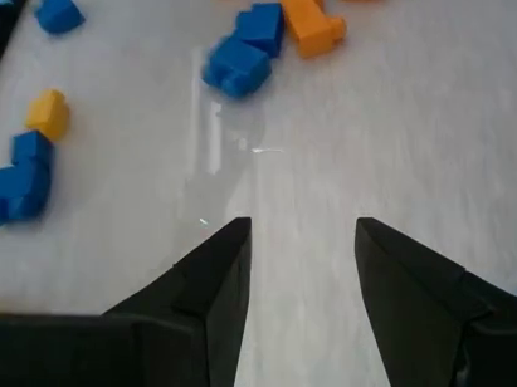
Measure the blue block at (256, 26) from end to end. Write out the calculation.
Real span ≈ 5.9 cm
Edge pixels: (235, 23), (283, 31)
Span in the image = √((283 − 235)² + (31 − 23)²) = 49 px
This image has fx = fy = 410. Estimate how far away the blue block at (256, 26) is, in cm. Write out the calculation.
Depth = focal length × real span ÷ span in the image = 410 × 5.9 ÷ 49 = 49.4 cm
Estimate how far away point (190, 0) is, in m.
0.58
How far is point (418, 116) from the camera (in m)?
0.41
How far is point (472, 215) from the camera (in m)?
0.35
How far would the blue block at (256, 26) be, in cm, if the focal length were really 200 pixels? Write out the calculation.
Depth = focal length × real span ÷ span in the image = 200 × 5.9 ÷ 49 = 24.1 cm
